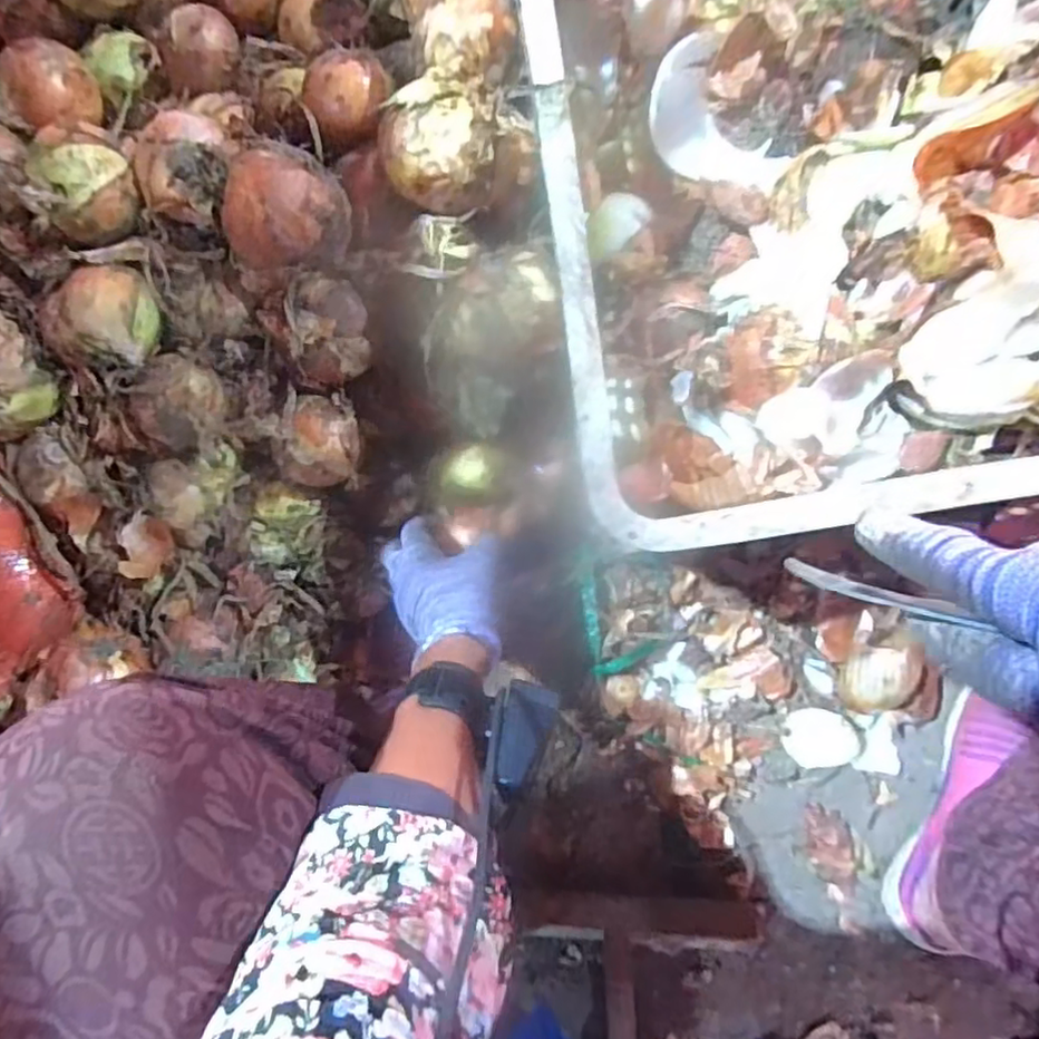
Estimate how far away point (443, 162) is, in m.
0.457
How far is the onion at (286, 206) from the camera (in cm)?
49.8
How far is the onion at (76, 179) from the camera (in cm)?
50.1
